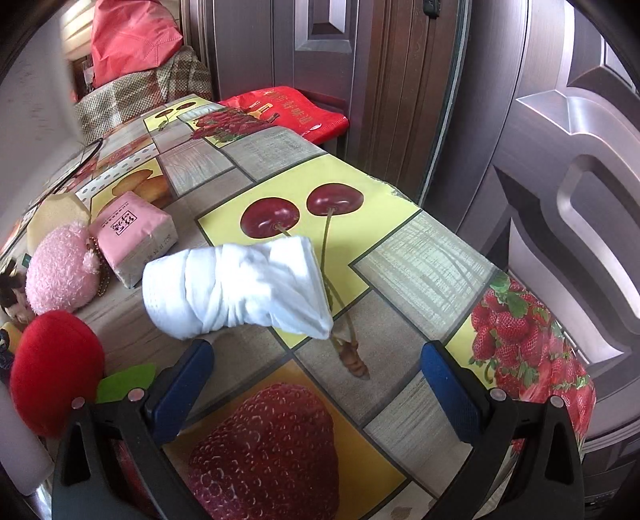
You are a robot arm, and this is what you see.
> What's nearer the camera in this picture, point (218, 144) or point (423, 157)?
Point (218, 144)
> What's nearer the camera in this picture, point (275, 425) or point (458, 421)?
Point (458, 421)
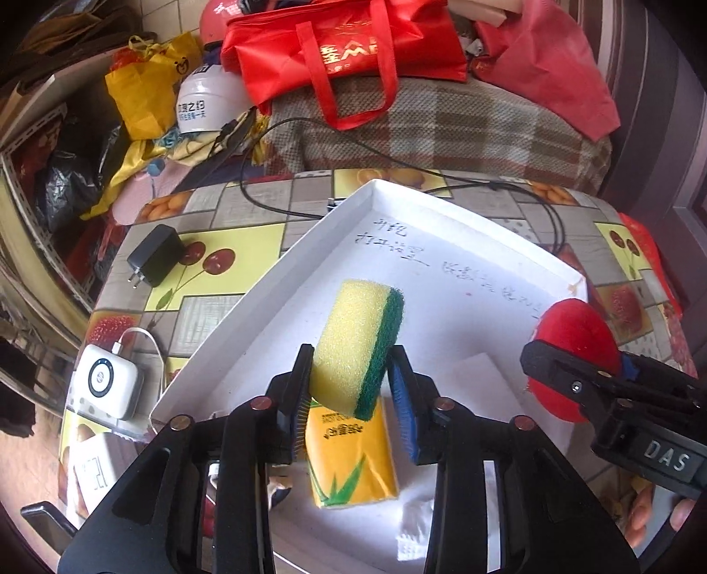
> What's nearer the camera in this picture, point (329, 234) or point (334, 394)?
Point (334, 394)
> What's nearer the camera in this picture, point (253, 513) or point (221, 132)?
Point (253, 513)
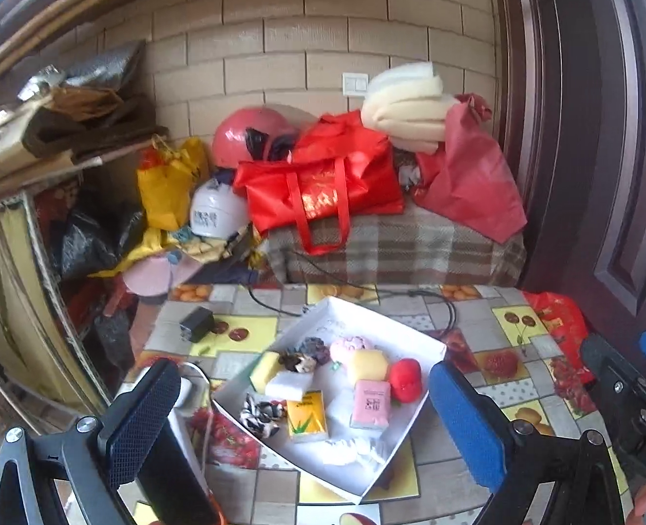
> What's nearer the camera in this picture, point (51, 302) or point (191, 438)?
Point (191, 438)
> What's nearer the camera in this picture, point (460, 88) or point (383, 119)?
Point (383, 119)
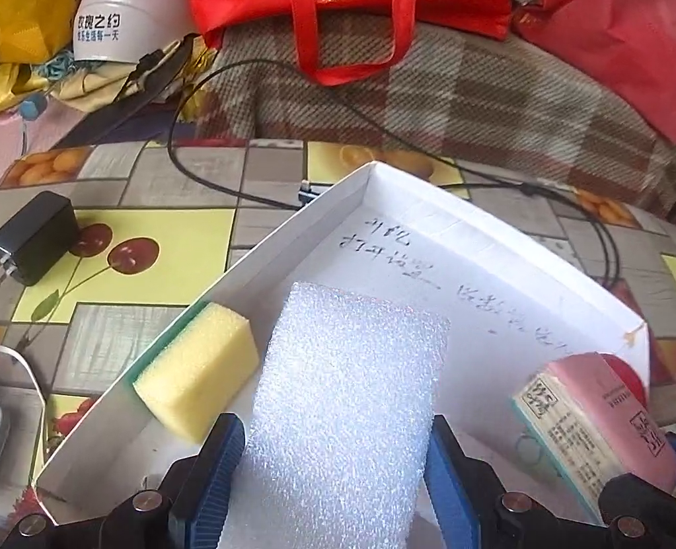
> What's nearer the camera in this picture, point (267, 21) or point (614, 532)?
Point (614, 532)
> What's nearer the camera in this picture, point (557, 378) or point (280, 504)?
Point (280, 504)
